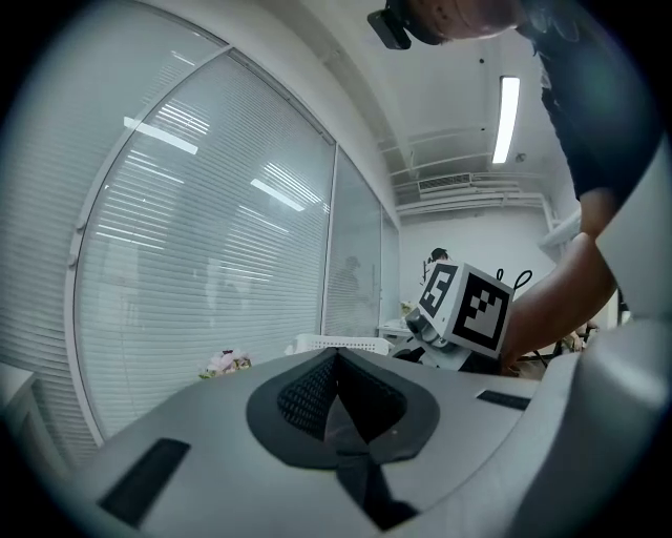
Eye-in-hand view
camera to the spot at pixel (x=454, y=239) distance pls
Around 241.8 cm.

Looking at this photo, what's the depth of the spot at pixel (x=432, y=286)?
Close to 14.7 cm.

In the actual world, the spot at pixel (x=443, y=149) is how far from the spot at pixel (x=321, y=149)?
They're about 219.8 cm apart.

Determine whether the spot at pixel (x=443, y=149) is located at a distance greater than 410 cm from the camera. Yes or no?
no

